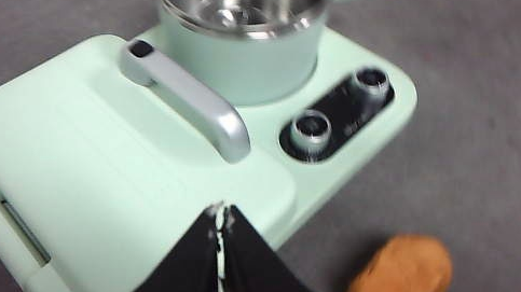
The gripper's remaining advance to be level with the steamer is 27.9 cm.
Along where the gripper points, the separation between its tips and the potato is 18.1 cm.
The side offset from the fingertips to the potato works out to 12.7 cm to the right.
To center on the steamer, the arm must translate right.
